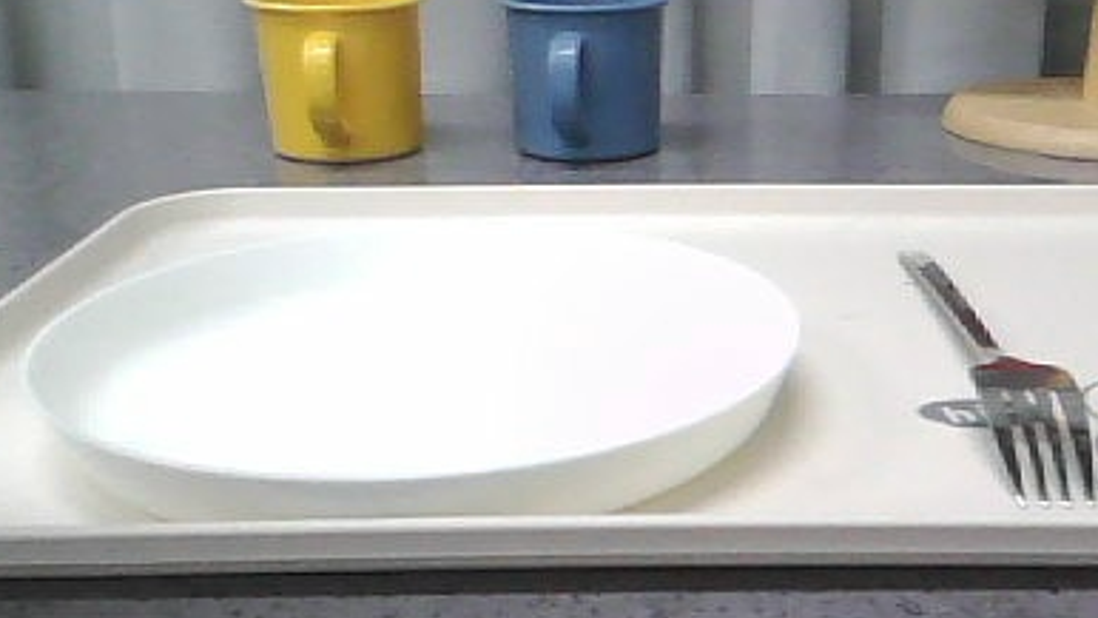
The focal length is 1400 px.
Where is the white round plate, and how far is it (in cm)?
(157, 380), 36.4 cm
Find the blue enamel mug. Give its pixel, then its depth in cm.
(587, 55), 59.2 cm
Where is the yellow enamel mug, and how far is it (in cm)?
(342, 58), 58.8 cm
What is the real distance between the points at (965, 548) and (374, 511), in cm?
11.2
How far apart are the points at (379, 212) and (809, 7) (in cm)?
34.3
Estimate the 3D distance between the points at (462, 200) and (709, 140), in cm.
36.9
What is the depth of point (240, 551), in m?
0.265
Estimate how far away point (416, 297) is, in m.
0.424
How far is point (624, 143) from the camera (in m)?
0.614
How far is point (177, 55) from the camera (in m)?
0.767
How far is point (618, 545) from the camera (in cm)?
26.7
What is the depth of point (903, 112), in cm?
79.3
